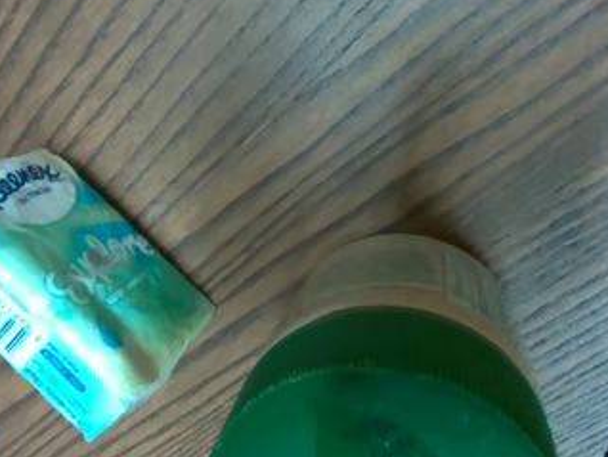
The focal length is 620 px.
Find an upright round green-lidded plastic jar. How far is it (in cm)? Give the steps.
Pixel: (379, 454)
Endpoints: (238, 399), (538, 399)
Size in the image = 538 − 238 = 300 px
Real size ≈ 5.2 cm
Depth = focal length × real size / size in the image = 620 × 5.2 / 300 = 10.7 cm
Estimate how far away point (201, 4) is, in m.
0.177
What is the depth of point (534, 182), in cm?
17.1
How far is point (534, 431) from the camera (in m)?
0.099
